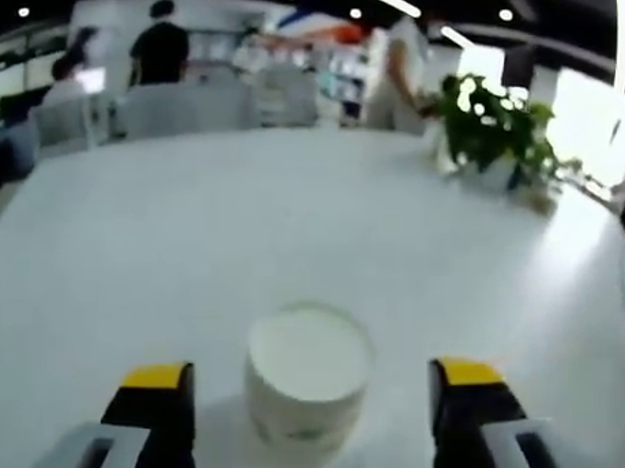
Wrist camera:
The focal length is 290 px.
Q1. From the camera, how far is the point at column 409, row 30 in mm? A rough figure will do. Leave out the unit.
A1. 1136

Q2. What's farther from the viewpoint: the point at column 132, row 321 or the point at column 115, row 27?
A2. point at column 115, row 27

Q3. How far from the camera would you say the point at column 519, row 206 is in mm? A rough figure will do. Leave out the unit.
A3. 641

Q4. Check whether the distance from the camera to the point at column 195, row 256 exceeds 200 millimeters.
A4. Yes

